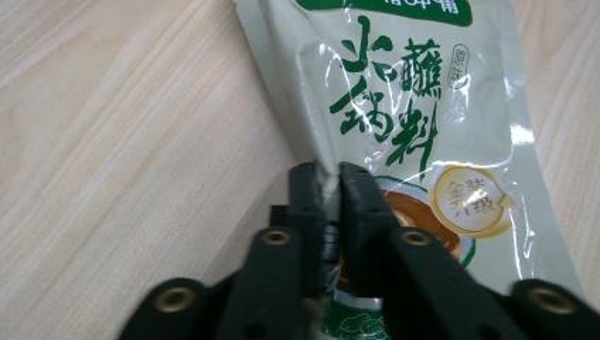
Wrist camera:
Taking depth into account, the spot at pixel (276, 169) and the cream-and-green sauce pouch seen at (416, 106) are 5.5 cm apart.
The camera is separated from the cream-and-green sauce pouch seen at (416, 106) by 10.4 cm.
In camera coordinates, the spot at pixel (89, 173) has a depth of 11.7 cm.
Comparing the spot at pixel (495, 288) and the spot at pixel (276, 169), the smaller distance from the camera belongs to the spot at pixel (495, 288).
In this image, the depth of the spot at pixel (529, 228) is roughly 11.2 cm.
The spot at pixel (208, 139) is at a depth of 12.3 cm.
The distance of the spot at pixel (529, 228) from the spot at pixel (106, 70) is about 18.3 cm.
